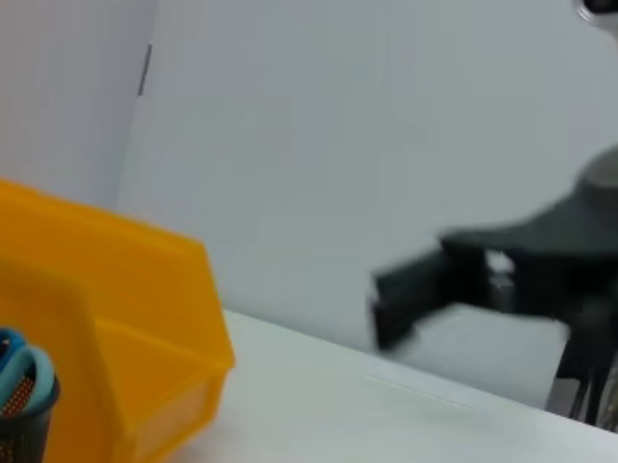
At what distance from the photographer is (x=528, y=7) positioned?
818 mm

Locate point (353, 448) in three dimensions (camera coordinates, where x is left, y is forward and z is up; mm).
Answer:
(-28, 651, -137)

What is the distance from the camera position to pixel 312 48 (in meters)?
0.864

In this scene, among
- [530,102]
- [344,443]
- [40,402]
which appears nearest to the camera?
[40,402]

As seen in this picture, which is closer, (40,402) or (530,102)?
(40,402)

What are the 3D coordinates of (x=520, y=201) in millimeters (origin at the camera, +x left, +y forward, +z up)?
(-167, 840, 23)

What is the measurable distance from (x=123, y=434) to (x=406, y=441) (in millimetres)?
285

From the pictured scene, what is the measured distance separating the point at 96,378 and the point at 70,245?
154 mm

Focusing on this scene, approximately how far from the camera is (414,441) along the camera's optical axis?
0.691 metres

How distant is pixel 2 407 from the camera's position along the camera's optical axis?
38.0 cm

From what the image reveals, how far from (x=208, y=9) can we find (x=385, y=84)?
16.4 cm

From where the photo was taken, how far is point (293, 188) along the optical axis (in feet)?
2.899

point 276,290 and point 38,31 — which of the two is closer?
point 38,31

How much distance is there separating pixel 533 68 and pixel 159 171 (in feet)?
1.072

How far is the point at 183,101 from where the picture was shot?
90.1cm

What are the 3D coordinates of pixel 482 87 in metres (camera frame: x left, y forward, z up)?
(-0.135, 0.835, 0.112)

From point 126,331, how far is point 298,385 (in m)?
0.203

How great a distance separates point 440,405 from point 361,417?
90 mm

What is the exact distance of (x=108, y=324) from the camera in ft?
1.898

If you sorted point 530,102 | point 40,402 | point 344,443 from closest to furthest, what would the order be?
1. point 40,402
2. point 344,443
3. point 530,102

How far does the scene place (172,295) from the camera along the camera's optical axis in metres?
0.571

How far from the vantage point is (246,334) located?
835 millimetres

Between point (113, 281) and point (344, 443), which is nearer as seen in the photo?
point (113, 281)
